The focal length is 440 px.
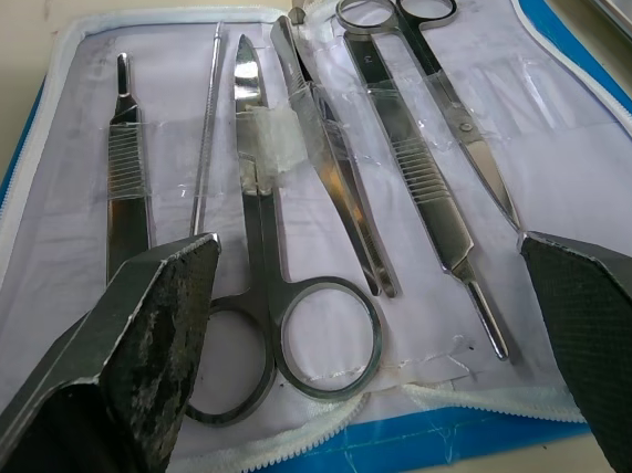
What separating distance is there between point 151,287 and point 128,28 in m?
0.14

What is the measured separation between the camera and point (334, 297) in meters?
0.10

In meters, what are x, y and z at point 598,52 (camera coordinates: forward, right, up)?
(0.145, 0.100, 0.065)

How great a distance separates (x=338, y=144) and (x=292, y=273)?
0.04m

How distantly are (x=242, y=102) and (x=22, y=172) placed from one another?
0.213 feet

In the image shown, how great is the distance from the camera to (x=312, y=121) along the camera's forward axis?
12.8 cm

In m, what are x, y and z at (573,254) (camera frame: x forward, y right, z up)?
(0.076, 0.047, -0.003)

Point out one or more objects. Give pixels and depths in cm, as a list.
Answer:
- thin probe (206,139): 12.9 cm

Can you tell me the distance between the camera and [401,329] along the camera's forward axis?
97 millimetres

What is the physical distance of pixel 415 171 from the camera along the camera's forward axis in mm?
118

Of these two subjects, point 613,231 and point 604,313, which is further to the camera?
point 613,231

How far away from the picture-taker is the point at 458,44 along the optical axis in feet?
0.50

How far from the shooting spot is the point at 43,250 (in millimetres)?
108

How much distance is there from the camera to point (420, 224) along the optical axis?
11.1cm

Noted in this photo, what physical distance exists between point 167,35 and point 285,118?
0.07 meters

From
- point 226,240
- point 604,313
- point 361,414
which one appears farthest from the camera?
point 226,240

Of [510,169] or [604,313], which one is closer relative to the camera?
[604,313]

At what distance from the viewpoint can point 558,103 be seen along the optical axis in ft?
0.42
